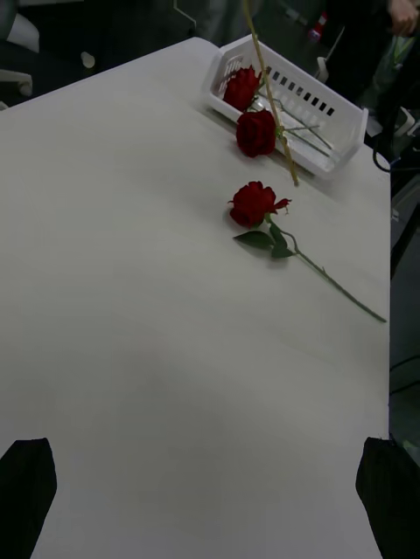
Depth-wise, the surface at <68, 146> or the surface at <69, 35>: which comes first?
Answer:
the surface at <68, 146>
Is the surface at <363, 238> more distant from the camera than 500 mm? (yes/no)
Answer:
yes
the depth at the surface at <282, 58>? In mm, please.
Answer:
881 mm
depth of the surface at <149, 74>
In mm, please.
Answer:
787 mm
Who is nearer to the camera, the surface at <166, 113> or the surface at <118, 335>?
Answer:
the surface at <118, 335>
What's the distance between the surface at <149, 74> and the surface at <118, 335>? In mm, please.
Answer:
670 mm
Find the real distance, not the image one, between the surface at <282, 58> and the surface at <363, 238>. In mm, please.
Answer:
529 mm
